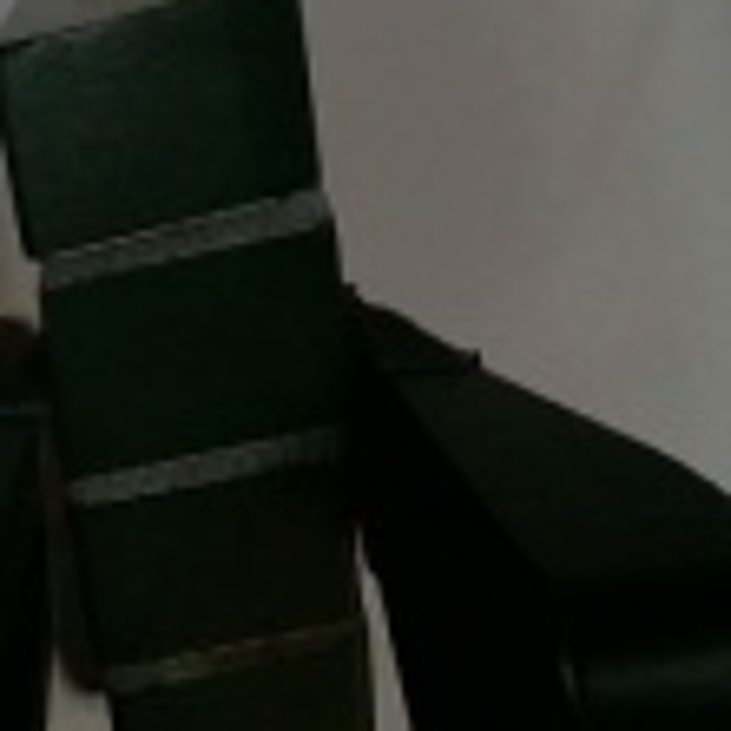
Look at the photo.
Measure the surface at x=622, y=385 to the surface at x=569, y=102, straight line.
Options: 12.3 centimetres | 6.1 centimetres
6.1 centimetres
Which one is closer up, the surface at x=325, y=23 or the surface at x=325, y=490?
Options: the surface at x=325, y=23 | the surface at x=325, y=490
the surface at x=325, y=490
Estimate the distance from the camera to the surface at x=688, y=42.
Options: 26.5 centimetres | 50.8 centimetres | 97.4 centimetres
26.5 centimetres
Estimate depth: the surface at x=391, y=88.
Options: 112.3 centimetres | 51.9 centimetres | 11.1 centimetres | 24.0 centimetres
24.0 centimetres
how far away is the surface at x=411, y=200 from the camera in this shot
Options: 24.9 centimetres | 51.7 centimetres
24.9 centimetres
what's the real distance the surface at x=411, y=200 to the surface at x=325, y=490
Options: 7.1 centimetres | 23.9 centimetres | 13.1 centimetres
13.1 centimetres
